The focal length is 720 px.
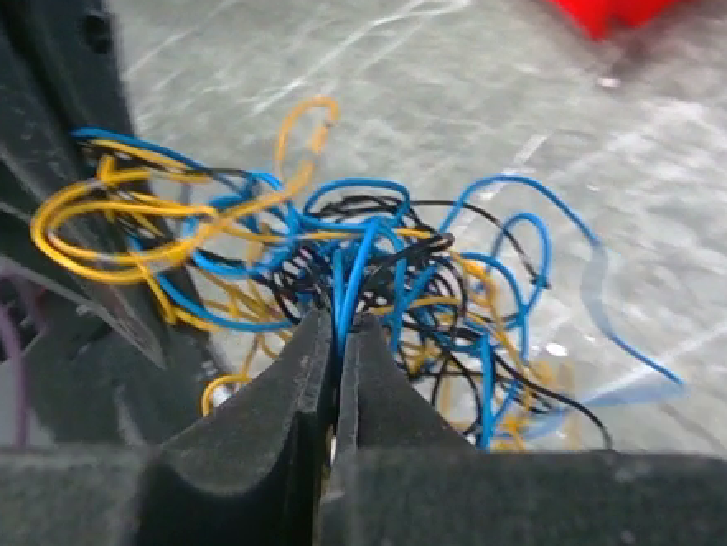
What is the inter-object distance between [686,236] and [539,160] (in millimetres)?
85

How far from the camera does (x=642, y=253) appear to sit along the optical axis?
0.321 m

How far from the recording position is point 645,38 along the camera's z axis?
0.360m

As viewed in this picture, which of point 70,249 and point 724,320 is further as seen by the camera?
point 724,320

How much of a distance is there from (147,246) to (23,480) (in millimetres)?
148

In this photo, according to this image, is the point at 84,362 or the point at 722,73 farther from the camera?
the point at 84,362

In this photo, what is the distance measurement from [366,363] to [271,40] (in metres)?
0.457

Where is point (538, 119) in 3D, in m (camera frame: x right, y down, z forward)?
(0.093, -0.082, 0.375)

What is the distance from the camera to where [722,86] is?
32.9 centimetres

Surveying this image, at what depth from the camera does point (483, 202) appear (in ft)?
1.223

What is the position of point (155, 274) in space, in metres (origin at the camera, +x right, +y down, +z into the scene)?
(-0.050, 0.000, 0.172)

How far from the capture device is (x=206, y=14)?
579 millimetres

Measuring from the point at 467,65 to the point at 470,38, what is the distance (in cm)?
1.9

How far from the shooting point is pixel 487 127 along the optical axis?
39.1cm

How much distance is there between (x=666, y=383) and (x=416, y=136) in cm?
19.7

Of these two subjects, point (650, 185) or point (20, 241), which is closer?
point (20, 241)

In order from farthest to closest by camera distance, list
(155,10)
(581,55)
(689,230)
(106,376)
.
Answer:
(155,10) > (106,376) > (581,55) > (689,230)

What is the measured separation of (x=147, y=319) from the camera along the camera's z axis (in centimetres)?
17.5

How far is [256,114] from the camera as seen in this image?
49.8cm

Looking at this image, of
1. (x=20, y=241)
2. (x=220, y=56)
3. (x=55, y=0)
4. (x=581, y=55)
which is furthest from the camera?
(x=220, y=56)

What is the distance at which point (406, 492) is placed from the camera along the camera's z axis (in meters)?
0.032

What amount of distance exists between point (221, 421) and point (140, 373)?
1.282 feet

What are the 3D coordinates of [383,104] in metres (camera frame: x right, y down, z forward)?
(0.012, -0.104, 0.439)
